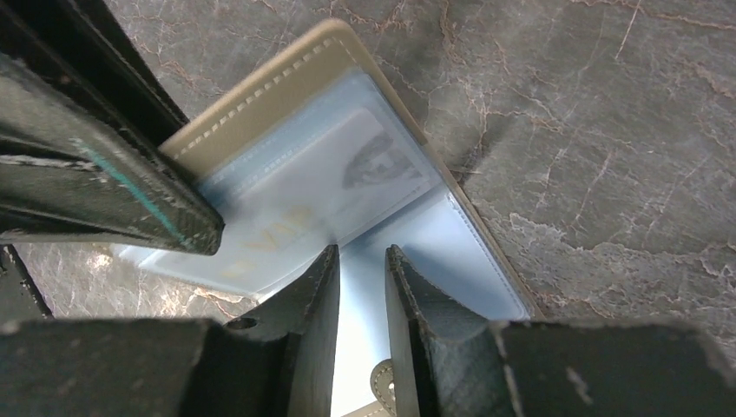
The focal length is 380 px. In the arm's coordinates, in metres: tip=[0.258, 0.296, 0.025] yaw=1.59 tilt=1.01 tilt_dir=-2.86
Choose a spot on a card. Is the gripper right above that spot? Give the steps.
Card: at (322, 186)
Going straight down, the gripper lands at: (374, 250)
Error right in the image: about -0.003 m
Error up in the image: about 0.023 m
Image right, in the arm's axes = (cos(yaw), sin(yaw)) = (cos(1.59), sin(1.59)) = (-0.019, 1.000)
Image up, in the arm's axes = (-sin(yaw), cos(yaw)) = (-1.000, -0.019)
Move = error right * image right + error up * image up = -0.003 * (-0.019, 1.000) + 0.023 * (-1.000, -0.019) = (-0.023, -0.003) m
Goal = tip + move = (0.258, 0.296) + (-0.023, -0.003) = (0.235, 0.293) m
Distance to move = sqrt((-0.023)^2 + (-0.003)^2) = 0.023 m
Lined up (within 0.02 m)? 0.023 >= 0.02, so no
